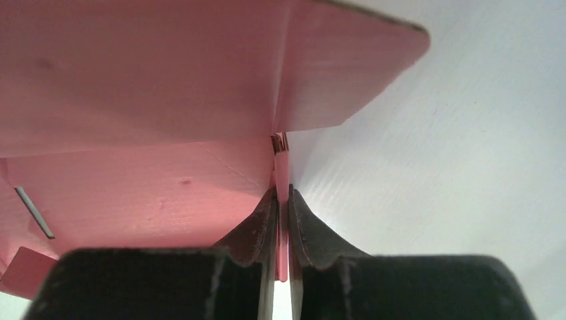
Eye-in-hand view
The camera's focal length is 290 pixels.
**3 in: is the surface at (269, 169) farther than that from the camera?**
yes

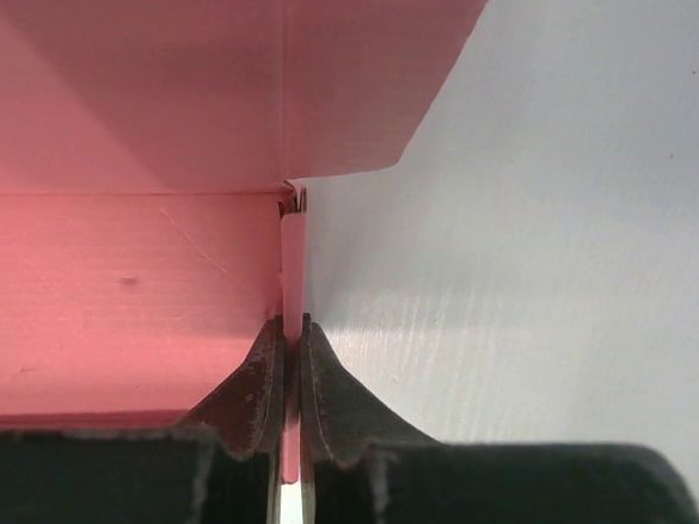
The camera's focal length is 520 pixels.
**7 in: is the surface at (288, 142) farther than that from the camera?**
no

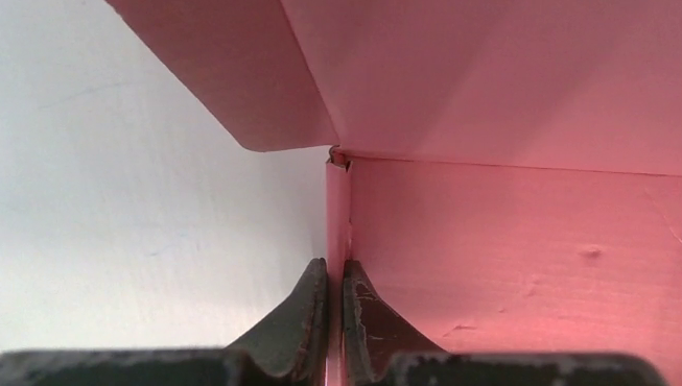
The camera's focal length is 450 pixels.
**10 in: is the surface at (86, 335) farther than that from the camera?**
no

